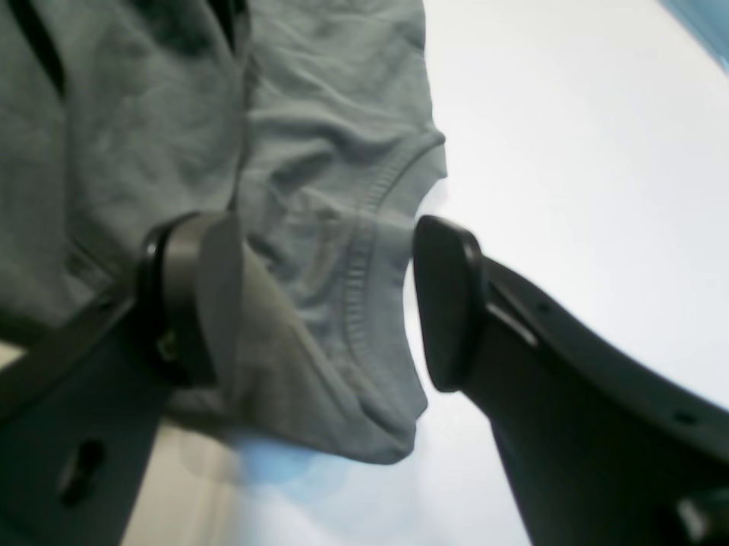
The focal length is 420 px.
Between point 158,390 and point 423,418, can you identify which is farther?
point 423,418

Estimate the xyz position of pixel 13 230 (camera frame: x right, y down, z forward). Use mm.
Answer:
(-117, -14, 125)

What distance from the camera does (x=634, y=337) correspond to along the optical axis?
0.303 meters

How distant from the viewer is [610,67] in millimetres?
416

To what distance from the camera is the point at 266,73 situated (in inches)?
7.90

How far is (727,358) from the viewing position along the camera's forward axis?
14.30 inches

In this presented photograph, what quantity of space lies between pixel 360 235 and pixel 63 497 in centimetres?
15.0

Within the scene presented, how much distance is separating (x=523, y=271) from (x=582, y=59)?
0.810ft

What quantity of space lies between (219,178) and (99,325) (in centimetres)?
10.6

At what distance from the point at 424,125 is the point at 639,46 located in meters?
0.376

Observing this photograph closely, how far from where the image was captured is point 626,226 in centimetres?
34.2

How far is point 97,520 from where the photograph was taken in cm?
6.5

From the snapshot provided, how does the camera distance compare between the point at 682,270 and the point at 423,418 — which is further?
the point at 682,270

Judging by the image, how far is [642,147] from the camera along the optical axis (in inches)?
15.63

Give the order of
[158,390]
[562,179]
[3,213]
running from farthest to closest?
[562,179]
[3,213]
[158,390]

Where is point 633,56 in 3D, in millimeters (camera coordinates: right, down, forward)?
(273, -222, 456)

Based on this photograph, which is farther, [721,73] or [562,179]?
[721,73]

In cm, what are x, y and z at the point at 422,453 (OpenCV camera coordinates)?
(2.5, 8.0, 18.9)

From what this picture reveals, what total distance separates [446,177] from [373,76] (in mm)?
70

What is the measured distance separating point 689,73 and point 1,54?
656 millimetres

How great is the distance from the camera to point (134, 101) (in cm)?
14.5

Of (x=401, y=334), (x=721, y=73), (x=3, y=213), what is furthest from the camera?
(x=721, y=73)

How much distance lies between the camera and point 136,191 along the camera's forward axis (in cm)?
13.7
